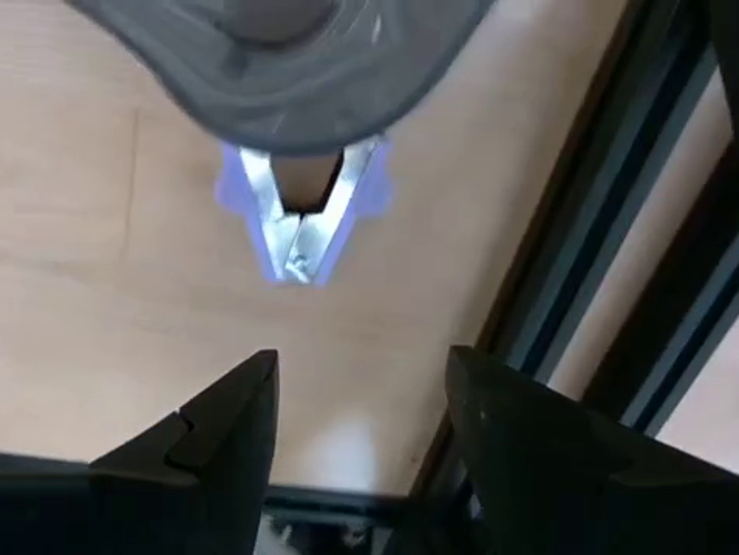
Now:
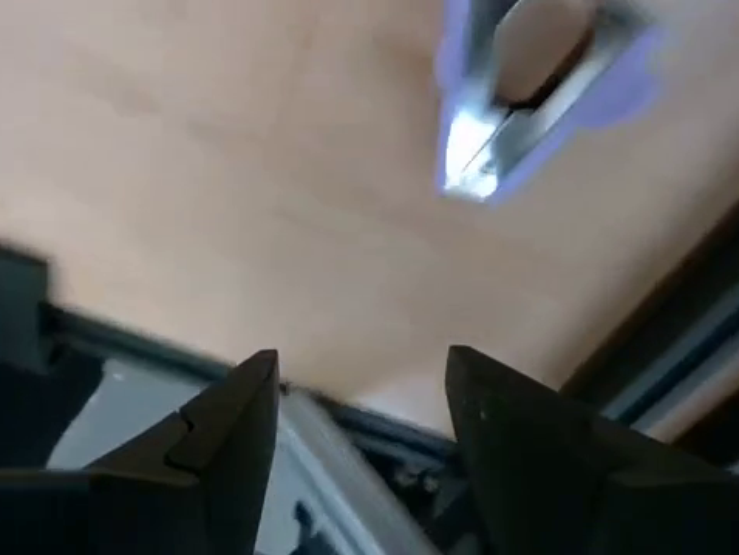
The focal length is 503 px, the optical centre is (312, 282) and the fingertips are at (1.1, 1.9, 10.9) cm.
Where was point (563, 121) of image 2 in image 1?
[347, 214]
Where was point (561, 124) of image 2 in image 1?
[346, 217]
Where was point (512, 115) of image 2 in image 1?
[305, 217]
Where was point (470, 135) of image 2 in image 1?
[278, 238]
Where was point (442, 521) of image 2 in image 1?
out of view
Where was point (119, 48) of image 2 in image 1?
out of view
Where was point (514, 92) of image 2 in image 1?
[304, 195]
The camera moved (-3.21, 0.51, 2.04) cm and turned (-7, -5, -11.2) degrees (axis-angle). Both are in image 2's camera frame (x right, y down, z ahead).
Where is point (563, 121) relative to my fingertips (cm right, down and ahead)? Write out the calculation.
Same point in image 1: (347, 214)
Lens distortion: small
With the camera's turn undone = (347, 214) rotated by (7, 5, 11.2) degrees = (412, 162)
Parallax in x = 412 - 563 = -151 px
Pixels from centre = 412 - 312 = 100 px
Depth = (focal length * move right - pixels from centre * move ahead) / parallax = (503 * (-3.21) - 100 * 2.04) / (-151) = (-1614.63 - 204) / (-151) = -1818.63 / (-151) = 12.0 cm
Right of the camera = (x - centre x) * depth / focal length = (563 - 312) * 12.0 / 503 = 6.0 cm
Down from the camera = (y - centre y) * depth / focal length = (121 - 282) * 12.0 / 503 = -3.8 cm
From the fingertips = (right, down, depth) - fingertips = (6.0, -3.8, 12.0) - (1.1, 1.9, 10.9) = (4.9, -5.7, 1.1) cm
Between the fingers? no
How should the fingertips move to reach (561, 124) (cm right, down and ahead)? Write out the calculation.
Same point in image 1: (346, 217)
Lens distortion: small
With the camera's turn undone = (346, 217) rotated by (7, 5, 11.2) degrees = (410, 165)
Parallax in x = 410 - 561 = -151 px
Pixels from centre = 410 - 312 = 98 px
Depth = (focal length * move right - pixels from centre * move ahead) / parallax = (503 * (-3.21) - 98 * 2.04) / (-151) = (-1614.63 - 199.92) / (-151) = -1814.55 / (-151) = 12.0 cm
Right of the camera = (x - centre x) * depth / focal length = (561 - 312) * 12.0 / 503 = 5.9 cm
Down from the camera = (y - centre y) * depth / focal length = (124 - 282) * 12.0 / 503 = -3.8 cm
From the fingertips = (right, down, depth) - fingertips = (5.9, -3.8, 12.0) - (1.1, 1.9, 10.9) = (4.8, -5.7, 1.1) cm
Between the fingers? no
